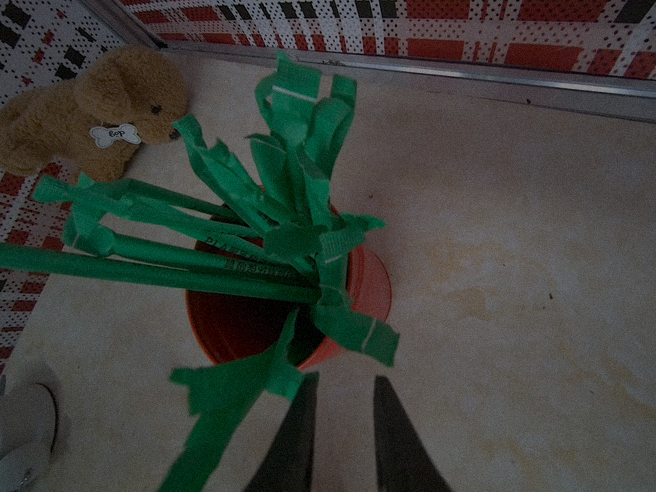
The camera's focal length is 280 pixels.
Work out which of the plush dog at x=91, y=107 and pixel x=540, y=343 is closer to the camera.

pixel x=540, y=343

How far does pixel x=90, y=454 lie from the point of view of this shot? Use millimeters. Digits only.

364

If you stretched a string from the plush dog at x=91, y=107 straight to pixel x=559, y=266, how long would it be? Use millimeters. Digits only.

508

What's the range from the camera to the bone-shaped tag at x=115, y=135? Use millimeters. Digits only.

390

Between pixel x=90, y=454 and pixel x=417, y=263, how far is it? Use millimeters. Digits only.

461

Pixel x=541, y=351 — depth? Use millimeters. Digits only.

227

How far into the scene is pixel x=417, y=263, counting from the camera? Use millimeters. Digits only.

275

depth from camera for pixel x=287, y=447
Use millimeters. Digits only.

67

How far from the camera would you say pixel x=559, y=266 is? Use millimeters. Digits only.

234

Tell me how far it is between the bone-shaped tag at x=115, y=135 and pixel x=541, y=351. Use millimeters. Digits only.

549

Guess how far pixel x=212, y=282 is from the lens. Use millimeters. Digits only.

127

